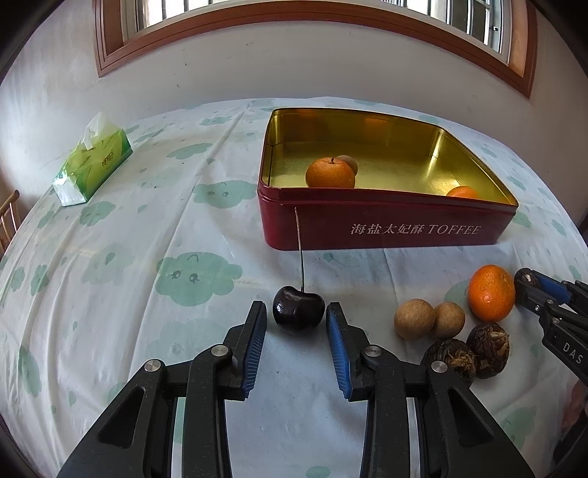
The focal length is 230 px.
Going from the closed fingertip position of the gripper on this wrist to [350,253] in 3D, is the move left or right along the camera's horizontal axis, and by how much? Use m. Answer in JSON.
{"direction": "right", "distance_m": 0.039}

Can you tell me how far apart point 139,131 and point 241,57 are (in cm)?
33.6

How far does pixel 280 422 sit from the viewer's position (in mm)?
90

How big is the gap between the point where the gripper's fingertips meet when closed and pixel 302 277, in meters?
0.02

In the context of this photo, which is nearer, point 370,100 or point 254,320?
point 254,320

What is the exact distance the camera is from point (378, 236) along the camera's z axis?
0.15 meters

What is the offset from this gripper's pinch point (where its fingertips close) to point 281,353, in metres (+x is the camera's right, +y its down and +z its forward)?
(-0.008, 0.023, -0.016)

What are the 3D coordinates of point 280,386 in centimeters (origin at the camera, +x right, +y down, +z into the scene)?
(-0.8, 7.2, 10.3)

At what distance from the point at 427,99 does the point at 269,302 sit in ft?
2.37

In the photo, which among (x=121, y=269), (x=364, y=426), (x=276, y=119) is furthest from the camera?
(x=276, y=119)

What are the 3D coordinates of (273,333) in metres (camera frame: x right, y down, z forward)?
(-0.013, 0.048, 0.122)

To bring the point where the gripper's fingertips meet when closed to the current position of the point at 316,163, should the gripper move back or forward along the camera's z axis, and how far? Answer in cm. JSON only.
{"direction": "forward", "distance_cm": 4.9}

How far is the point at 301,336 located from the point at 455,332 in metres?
0.09

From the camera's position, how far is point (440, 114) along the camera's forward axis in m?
0.51

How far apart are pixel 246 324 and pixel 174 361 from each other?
6.2 centimetres

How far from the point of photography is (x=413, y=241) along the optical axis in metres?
0.16

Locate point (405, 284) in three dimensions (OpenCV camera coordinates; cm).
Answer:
(7.6, 2.5, 14.2)

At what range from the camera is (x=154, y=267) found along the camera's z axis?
150mm

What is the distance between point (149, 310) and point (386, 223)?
0.565 feet

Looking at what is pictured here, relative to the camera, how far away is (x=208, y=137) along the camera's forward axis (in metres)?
0.30

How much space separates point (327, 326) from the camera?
0.387 ft

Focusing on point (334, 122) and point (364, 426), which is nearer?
point (364, 426)

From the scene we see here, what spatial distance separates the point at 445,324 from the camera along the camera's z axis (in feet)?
0.33

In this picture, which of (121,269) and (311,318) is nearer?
(311,318)

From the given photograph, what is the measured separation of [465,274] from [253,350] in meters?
0.17

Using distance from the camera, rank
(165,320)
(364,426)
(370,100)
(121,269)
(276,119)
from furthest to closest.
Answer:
(370,100), (276,119), (121,269), (165,320), (364,426)

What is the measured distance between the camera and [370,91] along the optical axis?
499 millimetres
